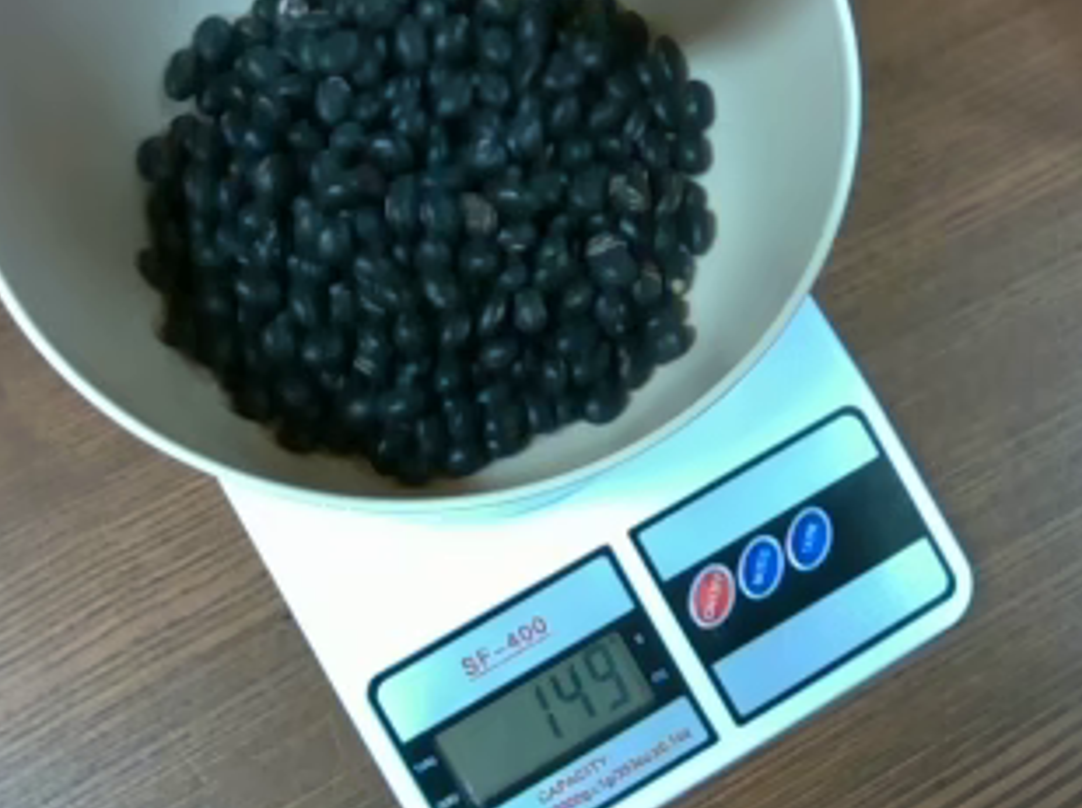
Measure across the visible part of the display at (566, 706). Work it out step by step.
True size ~ 5.0 cm
Edge pixels: (456, 772), (636, 665)
Size in the image = sqrt((636 - 456)**2 + (772 - 665)**2) = 209 px
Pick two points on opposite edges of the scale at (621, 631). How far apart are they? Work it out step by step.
True size ~ 15.1 cm
Edge pixels: (349, 707), (880, 409)
Size in the image = sqrt((880 - 349)**2 + (707 - 409)**2) = 609 px
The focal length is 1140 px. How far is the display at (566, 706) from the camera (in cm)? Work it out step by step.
Depth = focal length * true size / size in the image = 1140 * 5.0 / 209 = 27.3 cm
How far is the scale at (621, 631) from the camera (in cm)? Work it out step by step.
Depth = focal length * true size / size in the image = 1140 * 15.1 / 609 = 28.3 cm
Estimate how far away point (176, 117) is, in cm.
26.1
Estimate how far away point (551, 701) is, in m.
0.275
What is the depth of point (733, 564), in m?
0.282
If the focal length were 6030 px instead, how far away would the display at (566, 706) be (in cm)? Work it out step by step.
Depth = focal length * true size / size in the image = 6030 * 5.0 / 209 = 144.3 cm
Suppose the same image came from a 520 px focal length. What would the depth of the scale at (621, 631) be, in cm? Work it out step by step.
Depth = focal length * true size / size in the image = 520 * 15.1 / 609 = 12.9 cm
